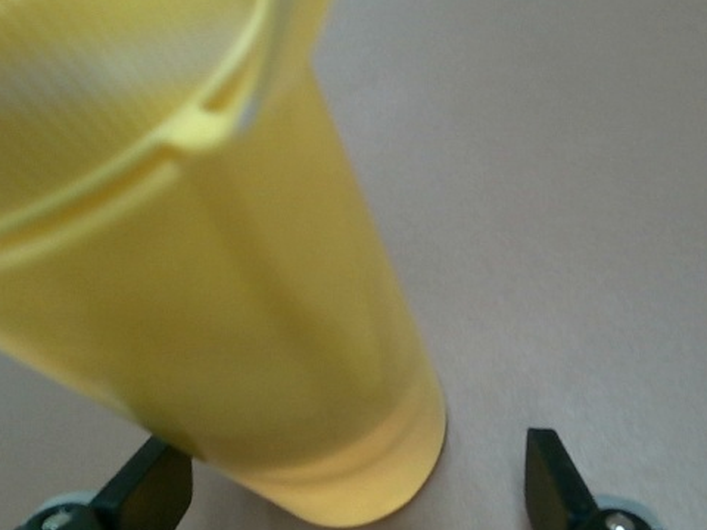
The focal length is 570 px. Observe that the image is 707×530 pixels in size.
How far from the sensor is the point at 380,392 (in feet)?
0.40

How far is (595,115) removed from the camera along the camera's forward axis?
221 mm

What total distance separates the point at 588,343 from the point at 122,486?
13.3 centimetres

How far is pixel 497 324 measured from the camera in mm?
189

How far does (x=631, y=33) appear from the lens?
0.24 meters

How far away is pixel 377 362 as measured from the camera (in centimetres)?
11.7

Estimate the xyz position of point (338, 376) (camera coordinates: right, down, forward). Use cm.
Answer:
(-0.3, 2.0, 10.6)

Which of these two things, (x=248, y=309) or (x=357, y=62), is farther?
(x=357, y=62)

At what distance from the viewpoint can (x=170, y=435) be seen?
10.5 cm

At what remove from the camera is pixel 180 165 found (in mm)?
62

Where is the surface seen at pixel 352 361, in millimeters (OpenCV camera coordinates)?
(0, 18, 107)

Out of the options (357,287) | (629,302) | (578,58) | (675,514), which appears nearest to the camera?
(357,287)

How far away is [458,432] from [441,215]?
8.3cm

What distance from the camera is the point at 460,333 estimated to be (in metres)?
0.19

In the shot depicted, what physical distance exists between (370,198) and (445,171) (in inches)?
1.29

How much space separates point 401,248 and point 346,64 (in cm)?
12.2

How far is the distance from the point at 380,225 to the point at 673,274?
0.350ft

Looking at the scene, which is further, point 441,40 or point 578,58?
point 441,40

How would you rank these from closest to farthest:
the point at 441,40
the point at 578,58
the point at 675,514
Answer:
the point at 675,514, the point at 578,58, the point at 441,40

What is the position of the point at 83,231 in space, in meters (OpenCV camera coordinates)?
(-0.028, -0.004, 0.061)

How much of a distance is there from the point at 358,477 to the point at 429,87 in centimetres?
18.2

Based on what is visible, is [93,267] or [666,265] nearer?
[93,267]

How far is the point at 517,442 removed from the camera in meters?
0.17
